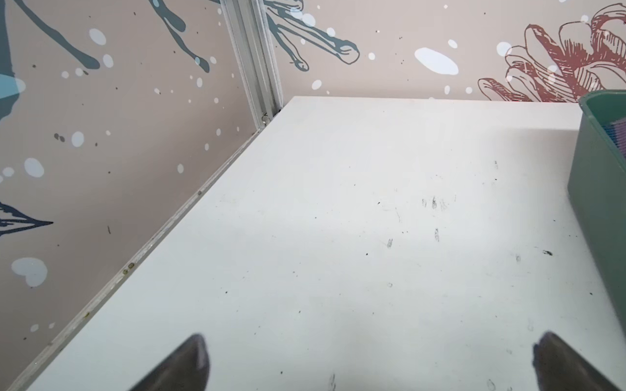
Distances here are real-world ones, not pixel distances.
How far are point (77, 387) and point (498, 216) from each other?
1.029 feet

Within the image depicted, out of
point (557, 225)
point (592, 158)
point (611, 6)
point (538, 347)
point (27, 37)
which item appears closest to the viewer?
point (538, 347)

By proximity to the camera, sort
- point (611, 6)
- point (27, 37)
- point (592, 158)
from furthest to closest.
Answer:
point (611, 6), point (27, 37), point (592, 158)

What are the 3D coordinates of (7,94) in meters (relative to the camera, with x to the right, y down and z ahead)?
(-0.220, -0.072, 0.279)

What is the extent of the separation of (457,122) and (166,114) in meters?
0.349

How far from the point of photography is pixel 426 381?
0.187 metres

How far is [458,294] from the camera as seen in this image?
0.221 metres

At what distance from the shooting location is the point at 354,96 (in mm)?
507

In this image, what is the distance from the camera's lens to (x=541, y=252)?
22.8 centimetres

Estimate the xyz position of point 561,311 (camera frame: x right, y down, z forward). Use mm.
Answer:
(161, 71, 194)

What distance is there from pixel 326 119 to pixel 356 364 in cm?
31.4

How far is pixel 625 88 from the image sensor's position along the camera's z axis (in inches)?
13.97

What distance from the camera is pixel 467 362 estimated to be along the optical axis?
0.189 metres

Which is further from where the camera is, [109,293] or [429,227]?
[109,293]

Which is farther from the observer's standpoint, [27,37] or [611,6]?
[611,6]

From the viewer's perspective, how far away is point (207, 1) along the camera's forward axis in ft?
1.437

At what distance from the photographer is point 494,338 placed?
19.4cm

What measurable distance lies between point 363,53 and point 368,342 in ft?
1.245

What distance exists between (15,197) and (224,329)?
191 millimetres

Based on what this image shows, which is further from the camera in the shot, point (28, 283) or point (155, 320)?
point (28, 283)

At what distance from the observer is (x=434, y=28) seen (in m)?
0.408

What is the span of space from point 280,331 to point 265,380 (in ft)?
0.092

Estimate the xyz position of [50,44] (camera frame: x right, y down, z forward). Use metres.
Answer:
(-0.209, -0.117, 0.298)
